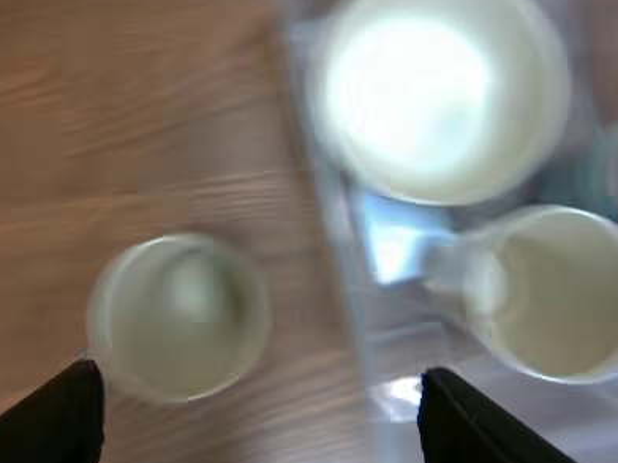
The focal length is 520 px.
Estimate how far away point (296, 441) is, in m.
0.44
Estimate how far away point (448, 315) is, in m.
0.44
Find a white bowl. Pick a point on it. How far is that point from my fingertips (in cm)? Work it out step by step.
Where the fingertips would meet: pixel (261, 386), depth ≈ 9.5 cm
White bowl: pixel (441, 73), depth ≈ 41.9 cm
Ahead = object depth - fingertip depth = 41.9 - 9.5 = 32.4 cm
Right of the fingertips ≈ 14.4 cm
Down from the fingertips ≈ -14.1 cm
Straight-line distance = sqrt(ahead^2 + right^2 + down^2) = sqrt(32.4^2 + 14.4^2 + (-14.1)^2) = 38.2 cm
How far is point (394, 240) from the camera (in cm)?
44.2
